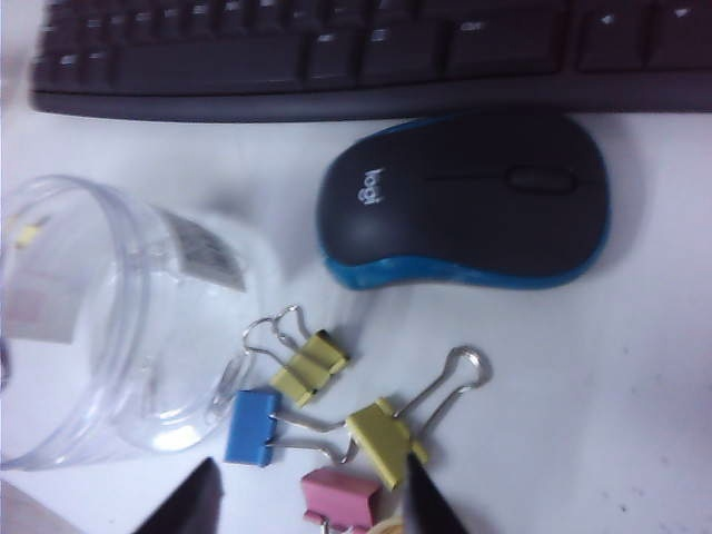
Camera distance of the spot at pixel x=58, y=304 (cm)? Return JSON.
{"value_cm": 23.5}
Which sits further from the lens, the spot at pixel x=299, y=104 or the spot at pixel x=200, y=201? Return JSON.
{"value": "spot at pixel x=200, y=201"}
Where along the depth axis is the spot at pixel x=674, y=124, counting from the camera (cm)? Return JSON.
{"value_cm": 15.9}
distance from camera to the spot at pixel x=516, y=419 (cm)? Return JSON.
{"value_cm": 15.8}
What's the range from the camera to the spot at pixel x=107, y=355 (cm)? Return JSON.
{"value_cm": 15.0}
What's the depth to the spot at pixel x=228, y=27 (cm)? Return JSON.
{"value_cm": 22.6}
